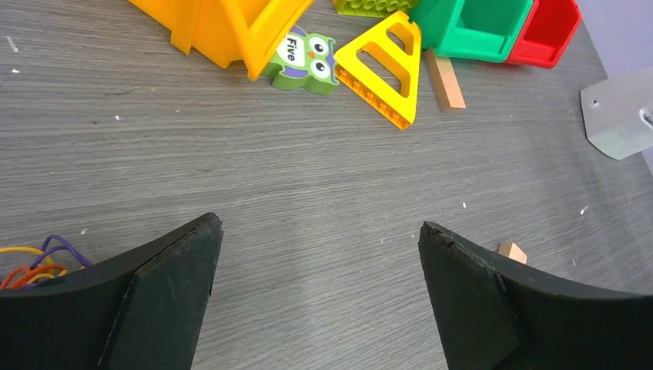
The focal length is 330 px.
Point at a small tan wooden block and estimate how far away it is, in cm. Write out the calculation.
Position in the image: (509, 247)
Opposite edges: (499, 246), (527, 256)
Size in the image = sqrt((527 - 499)^2 + (256 - 246)^2) = 30 px
Physical size: about 3.0 cm
Distance = focal length * physical size / size in the image = 330 * 3.0 / 30 = 33.0 cm
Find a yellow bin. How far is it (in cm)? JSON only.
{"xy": [234, 30], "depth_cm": 20.1}
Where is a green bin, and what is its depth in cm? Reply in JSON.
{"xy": [481, 19], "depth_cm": 41.3}
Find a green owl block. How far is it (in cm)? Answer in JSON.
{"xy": [300, 67], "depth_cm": 26.4}
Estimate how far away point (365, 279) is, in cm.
25.7
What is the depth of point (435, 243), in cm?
12.4
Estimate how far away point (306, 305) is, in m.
0.230
